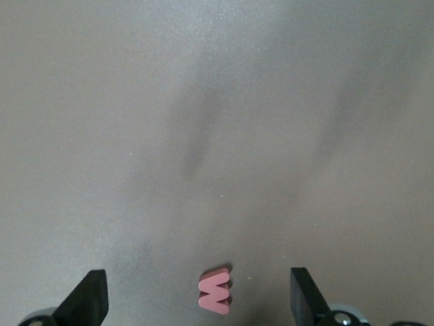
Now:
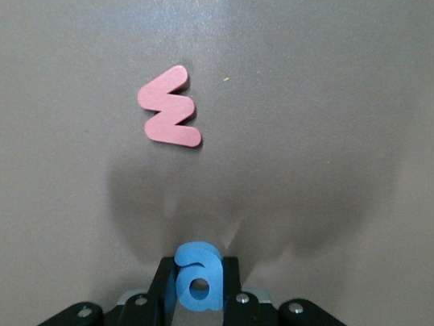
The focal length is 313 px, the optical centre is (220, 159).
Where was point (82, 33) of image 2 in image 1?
[173, 239]
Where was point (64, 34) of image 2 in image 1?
[162, 238]
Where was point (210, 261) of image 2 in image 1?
out of view
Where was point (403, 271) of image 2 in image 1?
out of view
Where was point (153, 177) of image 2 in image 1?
[195, 321]
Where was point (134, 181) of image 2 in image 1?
[183, 322]
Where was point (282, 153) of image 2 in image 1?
[272, 322]
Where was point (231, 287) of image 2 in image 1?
on the gripper
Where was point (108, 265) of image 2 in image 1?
out of view
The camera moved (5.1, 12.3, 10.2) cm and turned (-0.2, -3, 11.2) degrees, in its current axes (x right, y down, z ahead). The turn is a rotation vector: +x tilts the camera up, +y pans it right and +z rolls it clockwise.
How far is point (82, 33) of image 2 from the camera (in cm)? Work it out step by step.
In image 1: (173, 239)
Lens distortion: small
With the camera's turn undone = (173, 239) rotated by (0.2, 3, -11.2) degrees = (206, 243)
Shift in y = 243 − 33 = 210 px
Pixels from centre = 243 − 159 = 84 px
Depth = (focal length × move down − pixels from centre × move ahead) / shift = (313 × 12.3 − 84 × 10.2) / 210 = (3849.9 − 856.8) / 210 = 2993.1 / 210 = 14.3 cm
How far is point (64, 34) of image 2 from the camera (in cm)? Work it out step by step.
In image 1: (162, 238)
Lens distortion: small
With the camera's turn undone = (162, 238) rotated by (0.2, 3, -11.2) degrees = (195, 244)
Shift in y = 244 − 34 = 210 px
Pixels from centre = 244 − 159 = 85 px
Depth = (focal length × move down − pixels from centre × move ahead) / shift = (313 × 12.3 − 85 × 10.2) / 210 = (3849.9 − 867) / 210 = 2982.9 / 210 = 14.2 cm
